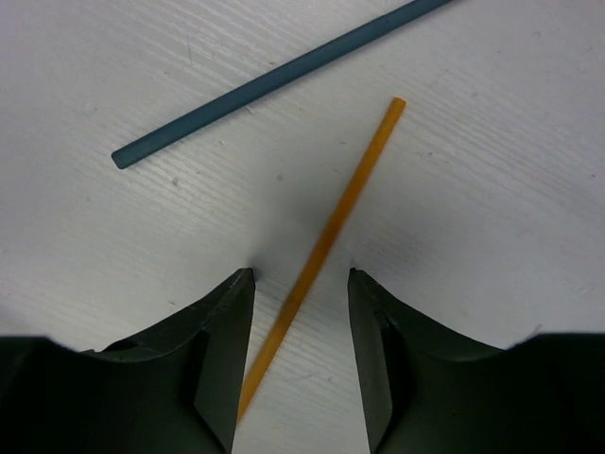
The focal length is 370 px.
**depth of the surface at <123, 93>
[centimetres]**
Roughly 12.7 centimetres.

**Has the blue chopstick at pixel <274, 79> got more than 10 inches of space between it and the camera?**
No.

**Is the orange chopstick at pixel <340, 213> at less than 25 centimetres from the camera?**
Yes.

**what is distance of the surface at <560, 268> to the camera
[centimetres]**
Roughly 14.3 centimetres.

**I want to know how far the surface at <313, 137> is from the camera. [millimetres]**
Roughly 129 millimetres.

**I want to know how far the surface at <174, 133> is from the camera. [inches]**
Roughly 5.1 inches.

